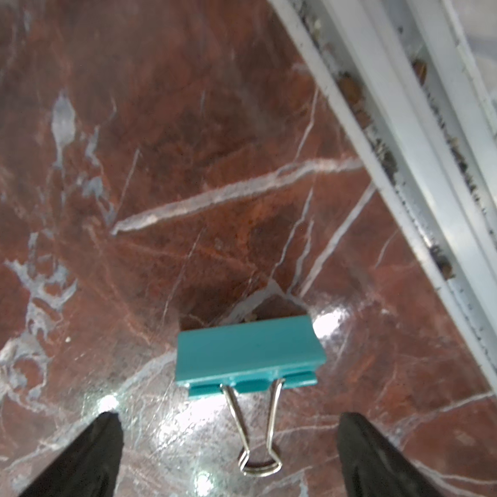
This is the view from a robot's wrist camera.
**How far should the end effector advance along its axis to be level with the teal binder clip? Reply in plain English.**
Still 1 centimetre.

**How far should you strafe to line up with the teal binder clip? Reply in plain English.**
Roughly 1 centimetre right.

**To point my fingers straight at the teal binder clip, up or down in my image? Reply in plain English.**
Up, in the camera frame.

